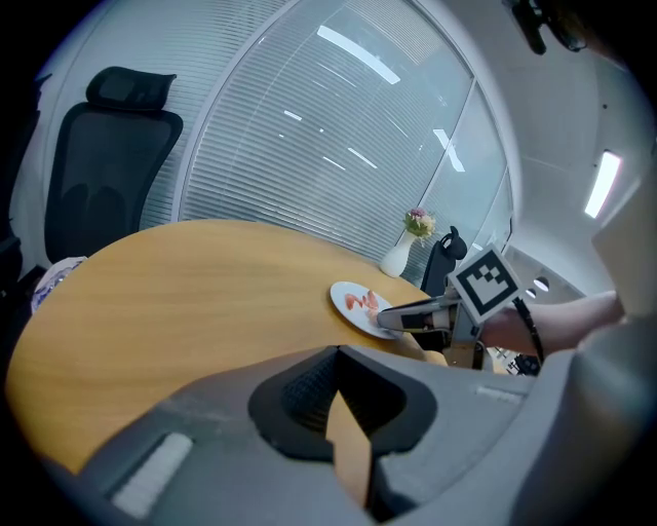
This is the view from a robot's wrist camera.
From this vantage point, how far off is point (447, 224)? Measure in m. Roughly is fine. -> Roughly 0.97 m from the viewpoint.
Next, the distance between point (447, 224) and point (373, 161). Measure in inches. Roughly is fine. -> Just about 30 in.
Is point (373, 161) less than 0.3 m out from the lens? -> nope
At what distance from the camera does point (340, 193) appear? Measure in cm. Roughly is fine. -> 63 cm, roughly.
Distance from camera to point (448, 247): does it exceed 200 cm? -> nope
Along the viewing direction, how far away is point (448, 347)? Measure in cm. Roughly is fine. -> It's about 16 cm away.
